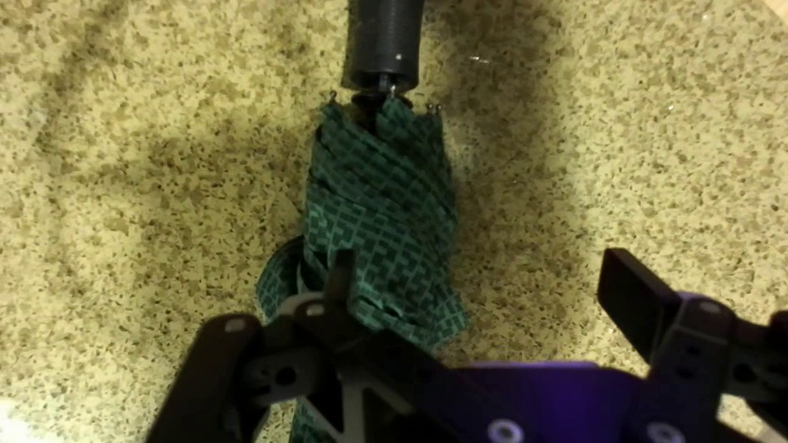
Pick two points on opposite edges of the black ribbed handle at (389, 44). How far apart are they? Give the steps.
Physical span ≈ 3.0 cm
Endpoints: (353, 42), (419, 47)
Span in the image = √((419 - 353)² + (47 - 42)²) = 66 px
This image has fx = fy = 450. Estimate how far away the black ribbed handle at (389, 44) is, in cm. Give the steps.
Distance from the camera = focal length · physical span / span in the image = 450 · 3.0 / 66 = 20.5 cm
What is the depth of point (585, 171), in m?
0.245
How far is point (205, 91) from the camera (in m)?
0.235
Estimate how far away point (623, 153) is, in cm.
24.5
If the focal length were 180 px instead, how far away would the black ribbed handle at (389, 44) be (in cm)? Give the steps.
Distance from the camera = focal length · physical span / span in the image = 180 · 3.0 / 66 = 8.2 cm
